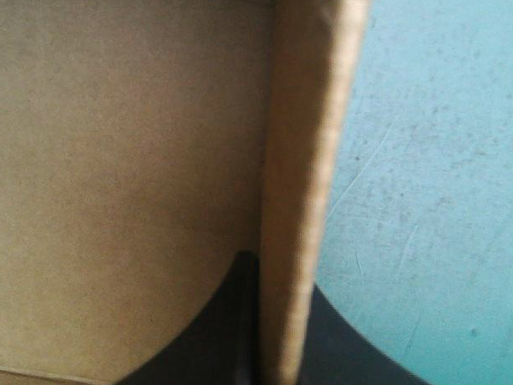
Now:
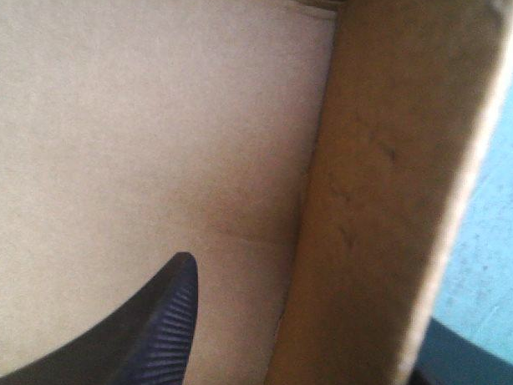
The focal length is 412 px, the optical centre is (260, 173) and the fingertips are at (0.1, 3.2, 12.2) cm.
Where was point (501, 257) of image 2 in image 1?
[413, 185]
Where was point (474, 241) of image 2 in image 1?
[390, 175]
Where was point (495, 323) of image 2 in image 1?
[418, 239]
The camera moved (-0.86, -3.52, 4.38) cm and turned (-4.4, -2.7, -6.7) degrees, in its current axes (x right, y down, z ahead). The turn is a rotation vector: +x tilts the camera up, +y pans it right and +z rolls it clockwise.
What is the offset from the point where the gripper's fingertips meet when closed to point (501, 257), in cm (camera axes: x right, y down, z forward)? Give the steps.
In image 1: (413, 185)
Lens distortion: small
With the camera's turn undone = (413, 185) rotated by (4.4, 2.7, 6.7) degrees = (435, 173)
Disparity in y = 173 - 257 = -84 px
Pixels from centre = 173 - 173 = 0 px
Depth = (focal length * move down - pixels from centre * move ahead) / disparity = (412 * (-3.52) - 0 * 4.38) / (-84) = (-1450.24 - 0) / (-84) = -1450.24 / (-84) = 17.3 cm
Right of the camera = (x - centre x) * depth / focal length = (501 - 260) * 17.3 / 412 = 10.1 cm
Down from the camera = (y - centre y) * depth / focal length = (257 - 173) * 17.3 / 412 = 3.5 cm
Offset = (right, down, depth) - fingertips = (10.1, 3.5, 17.3) - (0.1, 3.2, 12.2) = (10.0, 0.3, 5.1) cm
Between the fingers? no
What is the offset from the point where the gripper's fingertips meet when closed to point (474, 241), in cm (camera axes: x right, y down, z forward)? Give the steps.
In image 1: (390, 175)
Lens distortion: small
With the camera's turn undone = (390, 175) rotated by (4.4, 2.7, 6.7) degrees = (413, 160)
Disparity in y = 160 - 241 = -81 px
Pixels from centre = 160 - 173 = -13 px
Depth = (focal length * move down - pixels from centre * move ahead) / disparity = (412 * (-3.52) - (-13) * 4.38) / (-81) = (-1450.24 - (-56.94)) / (-81) = -1393.3 / (-81) = 17.2 cm
Right of the camera = (x - centre x) * depth / focal length = (474 - 260) * 17.2 / 412 = 8.9 cm
Down from the camera = (y - centre y) * depth / focal length = (241 - 173) * 17.2 / 412 = 2.8 cm
Offset = (right, down, depth) - fingertips = (8.9, 2.8, 17.2) - (0.1, 3.2, 12.2) = (8.8, -0.4, 5.0) cm
Between the fingers? no
